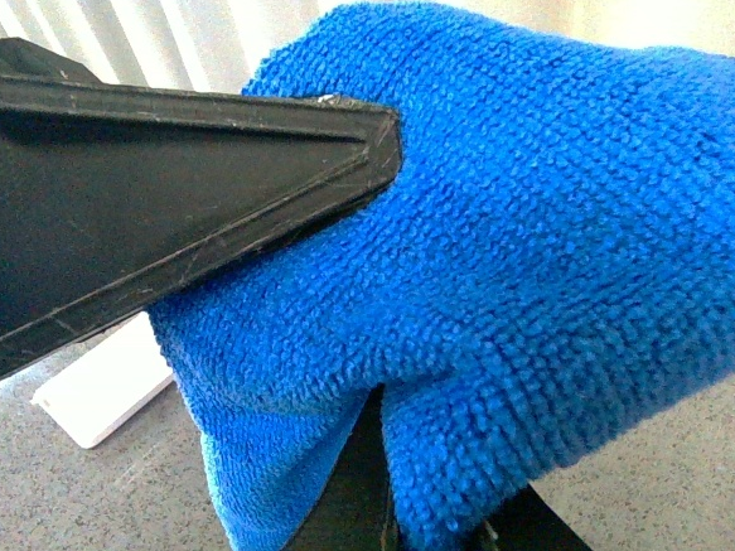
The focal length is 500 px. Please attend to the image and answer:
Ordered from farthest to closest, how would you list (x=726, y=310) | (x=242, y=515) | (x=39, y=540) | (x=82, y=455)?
(x=82, y=455) > (x=39, y=540) > (x=242, y=515) > (x=726, y=310)

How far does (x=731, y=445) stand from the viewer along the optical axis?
0.360 meters

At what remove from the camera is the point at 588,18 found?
0.423 meters

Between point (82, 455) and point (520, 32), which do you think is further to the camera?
point (82, 455)

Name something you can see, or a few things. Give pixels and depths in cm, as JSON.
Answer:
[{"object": "towel", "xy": [518, 217], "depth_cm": 6.6}]

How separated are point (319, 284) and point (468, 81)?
0.119 ft

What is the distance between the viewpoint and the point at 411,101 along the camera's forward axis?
0.075 meters

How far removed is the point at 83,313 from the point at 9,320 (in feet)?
0.041

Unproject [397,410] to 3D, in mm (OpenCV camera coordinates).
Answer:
(4, 18, 68)

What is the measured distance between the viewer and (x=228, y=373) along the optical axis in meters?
0.082

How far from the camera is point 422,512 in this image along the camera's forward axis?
0.062 meters

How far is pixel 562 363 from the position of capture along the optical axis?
0.062m

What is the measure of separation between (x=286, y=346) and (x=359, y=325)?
12mm

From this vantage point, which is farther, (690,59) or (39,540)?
(39,540)

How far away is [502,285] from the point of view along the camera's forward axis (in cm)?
6.6

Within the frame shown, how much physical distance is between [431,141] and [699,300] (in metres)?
0.039

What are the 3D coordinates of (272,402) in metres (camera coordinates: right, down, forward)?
(-0.015, 0.021, 0.081)

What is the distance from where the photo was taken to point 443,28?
7.6 cm
